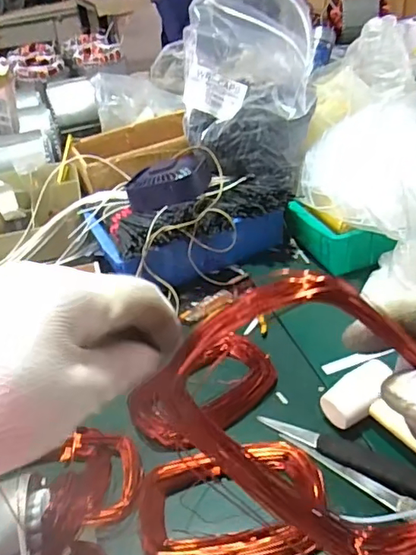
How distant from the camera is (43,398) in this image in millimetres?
200

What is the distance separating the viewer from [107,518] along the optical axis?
1.643ft

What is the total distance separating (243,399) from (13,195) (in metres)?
0.567

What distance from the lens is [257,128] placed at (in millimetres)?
805

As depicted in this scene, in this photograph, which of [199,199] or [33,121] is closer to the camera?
[199,199]

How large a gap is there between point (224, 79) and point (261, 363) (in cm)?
45.9

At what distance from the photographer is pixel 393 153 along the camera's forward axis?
2.652 ft

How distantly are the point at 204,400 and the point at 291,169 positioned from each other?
417 mm

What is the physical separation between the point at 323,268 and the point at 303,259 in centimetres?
4.8

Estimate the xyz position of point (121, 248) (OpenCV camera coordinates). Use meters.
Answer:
(-0.129, -0.043, 0.751)

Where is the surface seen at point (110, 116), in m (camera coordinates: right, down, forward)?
(-0.251, -0.414, 1.301)

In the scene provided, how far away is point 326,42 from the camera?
116.5 cm

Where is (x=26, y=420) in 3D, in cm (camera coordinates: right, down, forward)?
(-7.0, 5.5, 19.6)

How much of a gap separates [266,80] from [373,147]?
0.670 feet

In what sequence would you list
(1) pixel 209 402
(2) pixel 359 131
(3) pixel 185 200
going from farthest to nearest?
1. (2) pixel 359 131
2. (3) pixel 185 200
3. (1) pixel 209 402

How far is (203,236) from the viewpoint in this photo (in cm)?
75.7

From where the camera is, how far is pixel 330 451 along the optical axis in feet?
1.780

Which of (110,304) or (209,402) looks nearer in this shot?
(110,304)

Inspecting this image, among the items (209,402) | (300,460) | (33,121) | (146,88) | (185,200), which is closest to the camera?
(300,460)

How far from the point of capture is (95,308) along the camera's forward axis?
0.715ft

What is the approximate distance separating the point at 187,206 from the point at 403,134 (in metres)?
0.358

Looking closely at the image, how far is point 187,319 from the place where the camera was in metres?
0.737

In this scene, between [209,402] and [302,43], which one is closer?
[209,402]
